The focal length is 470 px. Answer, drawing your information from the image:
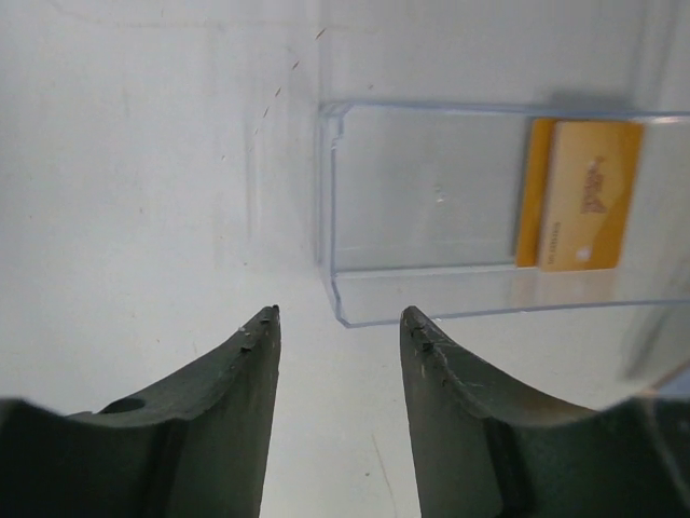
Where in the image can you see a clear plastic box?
[423, 194]

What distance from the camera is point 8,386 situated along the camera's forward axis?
245mm

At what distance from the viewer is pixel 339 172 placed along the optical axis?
24.5 cm

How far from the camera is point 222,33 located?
0.216 meters

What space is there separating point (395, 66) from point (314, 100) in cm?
4.5

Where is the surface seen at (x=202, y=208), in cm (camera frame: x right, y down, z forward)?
(-7.3, -2.6, 23.8)

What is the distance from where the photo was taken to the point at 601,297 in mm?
300

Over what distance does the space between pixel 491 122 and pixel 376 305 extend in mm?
120

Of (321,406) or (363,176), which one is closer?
(363,176)

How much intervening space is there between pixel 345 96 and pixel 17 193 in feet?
0.542

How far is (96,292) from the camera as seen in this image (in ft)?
0.786

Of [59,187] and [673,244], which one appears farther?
[673,244]

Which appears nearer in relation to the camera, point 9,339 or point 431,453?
point 431,453

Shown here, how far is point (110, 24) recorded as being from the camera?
206mm

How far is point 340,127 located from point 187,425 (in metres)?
0.199

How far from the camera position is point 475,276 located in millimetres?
279

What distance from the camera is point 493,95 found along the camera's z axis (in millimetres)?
249

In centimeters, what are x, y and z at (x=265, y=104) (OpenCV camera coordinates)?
(-3.9, -7.6, 22.9)
